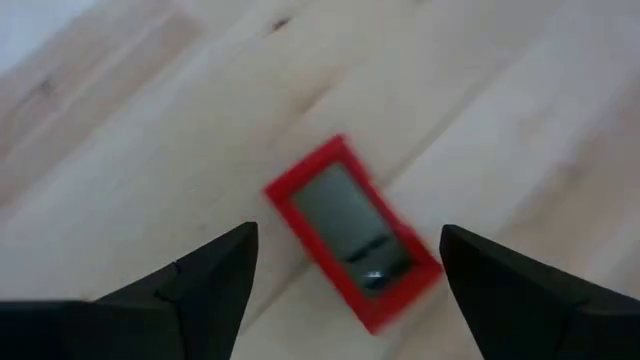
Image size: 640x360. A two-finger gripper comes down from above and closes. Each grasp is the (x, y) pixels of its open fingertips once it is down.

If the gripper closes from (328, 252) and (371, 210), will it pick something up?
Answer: No

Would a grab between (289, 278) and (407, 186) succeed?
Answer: Yes

